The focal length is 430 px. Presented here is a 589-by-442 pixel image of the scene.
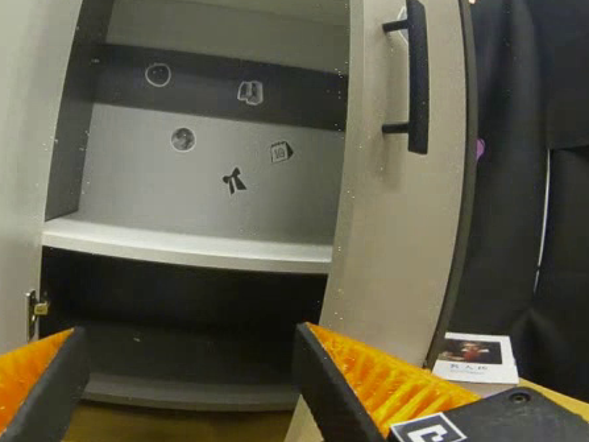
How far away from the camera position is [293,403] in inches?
19.28

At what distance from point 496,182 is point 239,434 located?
102.2 cm

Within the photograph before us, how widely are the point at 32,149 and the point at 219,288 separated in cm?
43.8

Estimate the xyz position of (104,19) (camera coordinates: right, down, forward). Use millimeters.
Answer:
(-290, -358, 541)

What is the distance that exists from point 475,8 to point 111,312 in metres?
1.324

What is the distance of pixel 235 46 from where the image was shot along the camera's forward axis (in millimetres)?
656

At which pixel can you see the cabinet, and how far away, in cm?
[210, 102], 66.0 cm

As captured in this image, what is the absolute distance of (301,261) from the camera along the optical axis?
46.4cm

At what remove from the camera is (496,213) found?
3.903ft

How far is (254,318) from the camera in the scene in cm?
71.3

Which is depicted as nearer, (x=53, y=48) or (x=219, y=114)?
(x=53, y=48)

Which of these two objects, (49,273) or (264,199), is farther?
(264,199)

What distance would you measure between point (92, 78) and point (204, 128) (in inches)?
8.17

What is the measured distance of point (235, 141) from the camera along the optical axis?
68.5 centimetres

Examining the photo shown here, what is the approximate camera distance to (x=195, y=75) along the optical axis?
64.4 centimetres

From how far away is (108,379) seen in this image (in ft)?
1.444

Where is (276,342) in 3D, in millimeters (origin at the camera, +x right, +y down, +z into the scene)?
(-21, 228, 672)
